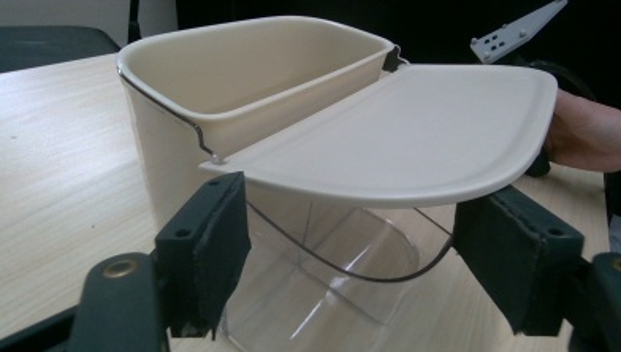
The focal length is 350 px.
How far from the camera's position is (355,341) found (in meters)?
0.20

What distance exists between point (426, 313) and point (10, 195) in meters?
0.30

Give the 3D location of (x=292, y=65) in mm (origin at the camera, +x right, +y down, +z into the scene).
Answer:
(-12, -76, 237)

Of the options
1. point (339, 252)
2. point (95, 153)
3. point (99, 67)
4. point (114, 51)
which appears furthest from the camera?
point (114, 51)

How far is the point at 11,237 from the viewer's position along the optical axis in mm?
225

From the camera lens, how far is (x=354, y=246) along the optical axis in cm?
26.3

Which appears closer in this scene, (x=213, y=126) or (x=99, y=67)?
(x=213, y=126)

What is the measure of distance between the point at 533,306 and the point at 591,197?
1.303ft

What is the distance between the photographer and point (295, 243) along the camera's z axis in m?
0.25

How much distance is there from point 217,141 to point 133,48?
67mm

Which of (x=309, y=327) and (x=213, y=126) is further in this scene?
(x=309, y=327)

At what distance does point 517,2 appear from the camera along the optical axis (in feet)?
2.63

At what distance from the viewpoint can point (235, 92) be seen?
0.693ft

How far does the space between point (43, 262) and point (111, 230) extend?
4.0 cm

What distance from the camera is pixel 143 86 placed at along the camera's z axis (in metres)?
0.12

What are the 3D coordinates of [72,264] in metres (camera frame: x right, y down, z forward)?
(-0.149, 0.055, 0.217)

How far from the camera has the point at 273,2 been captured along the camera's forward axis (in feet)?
3.92

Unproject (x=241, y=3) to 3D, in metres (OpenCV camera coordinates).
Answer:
(-0.255, -0.639, 1.274)

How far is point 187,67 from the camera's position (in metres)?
0.18

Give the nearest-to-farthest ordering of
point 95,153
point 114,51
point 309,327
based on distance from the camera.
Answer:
point 309,327, point 95,153, point 114,51

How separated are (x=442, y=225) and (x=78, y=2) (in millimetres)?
1521

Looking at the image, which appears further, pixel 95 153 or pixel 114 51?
pixel 114 51

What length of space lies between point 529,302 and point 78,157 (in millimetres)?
332
